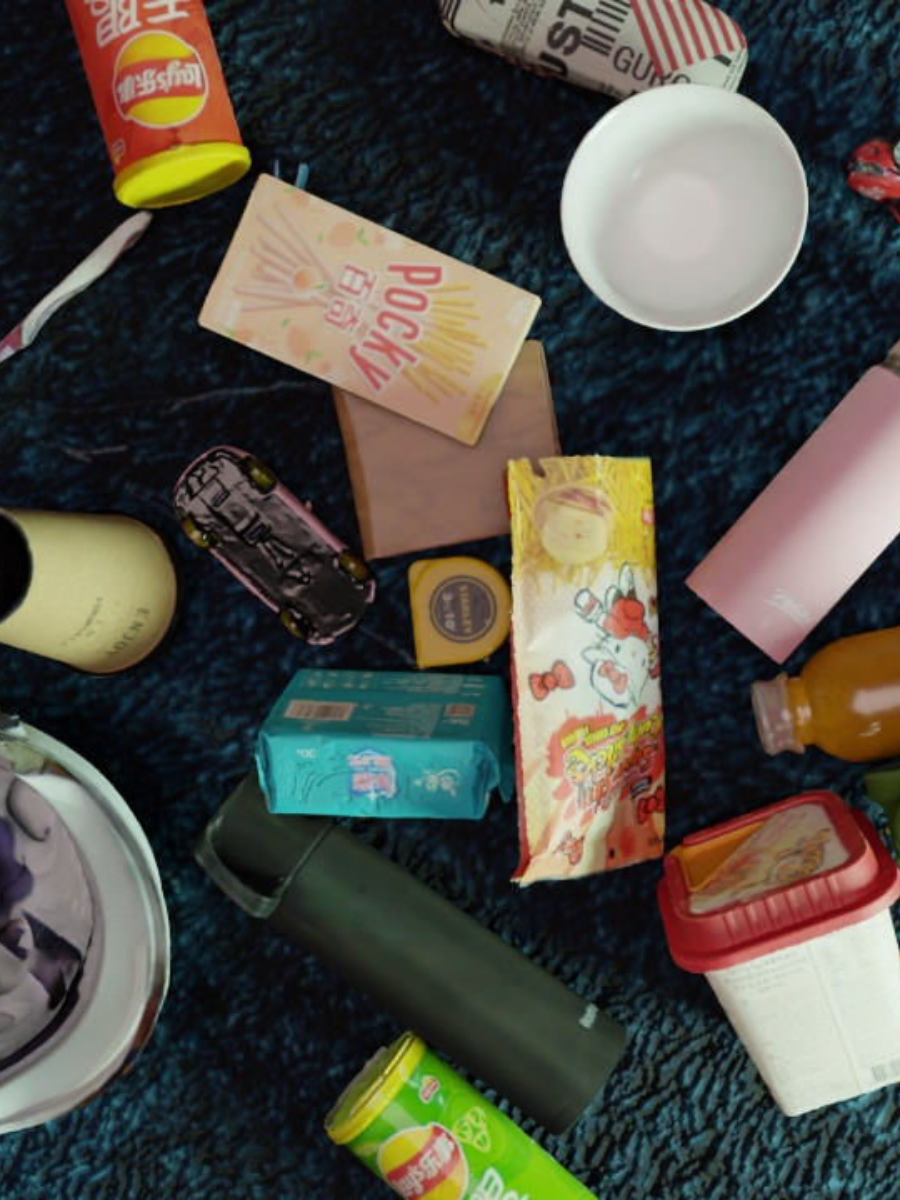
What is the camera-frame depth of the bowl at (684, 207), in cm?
77.0
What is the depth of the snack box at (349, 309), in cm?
78.6
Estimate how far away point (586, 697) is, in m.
0.733
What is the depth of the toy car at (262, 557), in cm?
81.7
